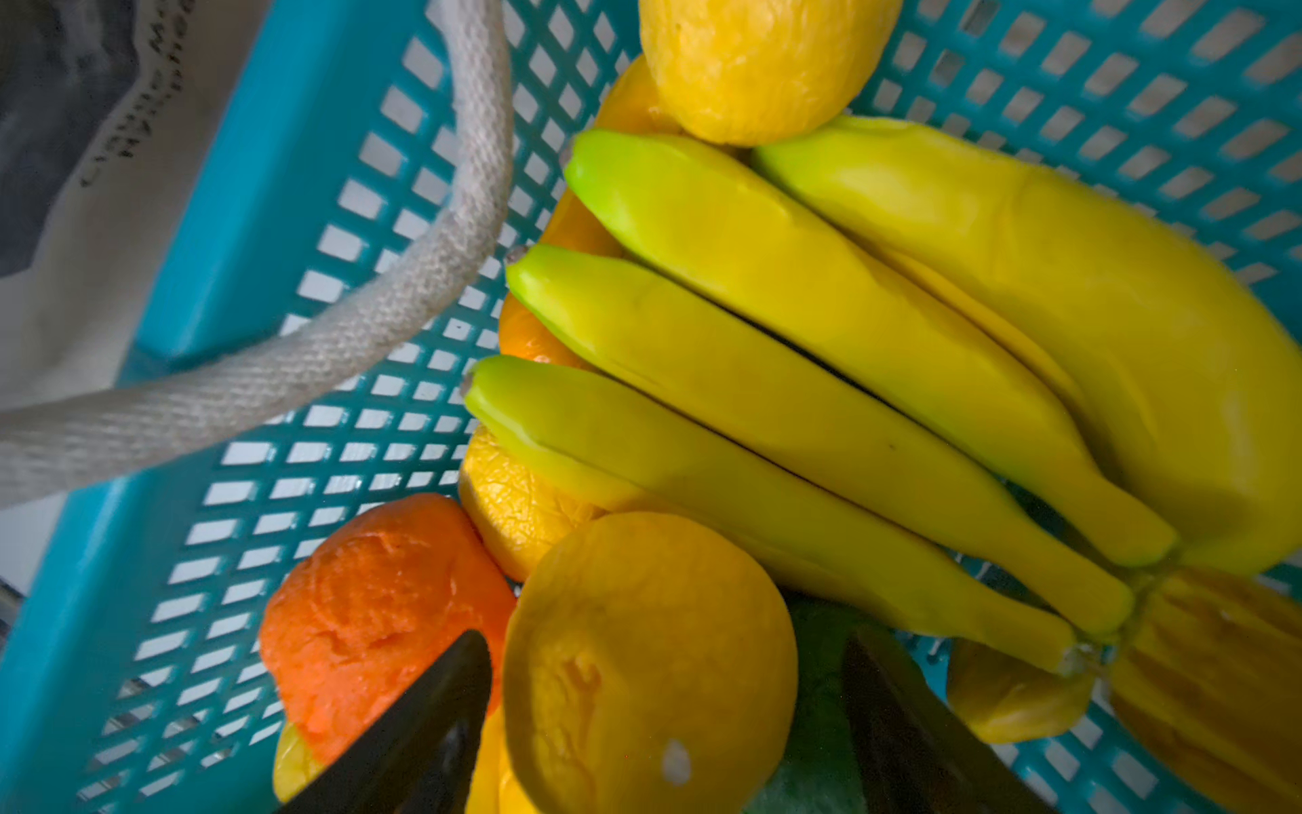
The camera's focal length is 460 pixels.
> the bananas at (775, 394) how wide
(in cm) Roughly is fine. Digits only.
3
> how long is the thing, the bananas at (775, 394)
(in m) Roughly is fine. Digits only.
0.15
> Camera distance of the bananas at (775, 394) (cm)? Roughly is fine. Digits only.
12
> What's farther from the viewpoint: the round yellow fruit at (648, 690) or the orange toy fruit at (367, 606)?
orange toy fruit
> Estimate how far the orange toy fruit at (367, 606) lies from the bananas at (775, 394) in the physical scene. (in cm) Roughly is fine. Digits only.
11
